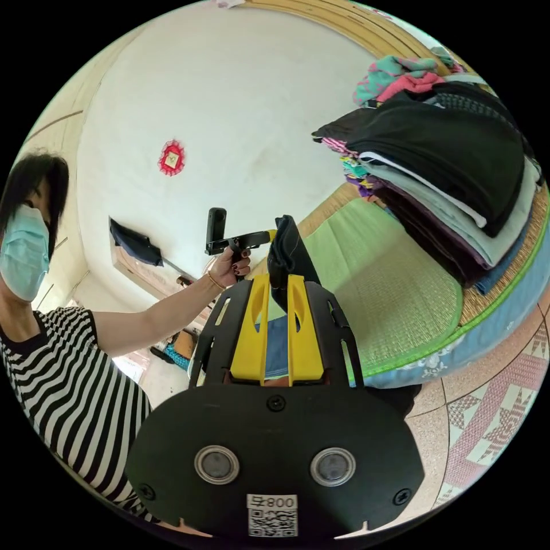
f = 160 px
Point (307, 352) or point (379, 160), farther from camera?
point (379, 160)
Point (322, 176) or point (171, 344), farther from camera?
point (171, 344)
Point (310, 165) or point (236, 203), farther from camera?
point (236, 203)
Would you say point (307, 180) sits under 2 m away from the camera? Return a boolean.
true
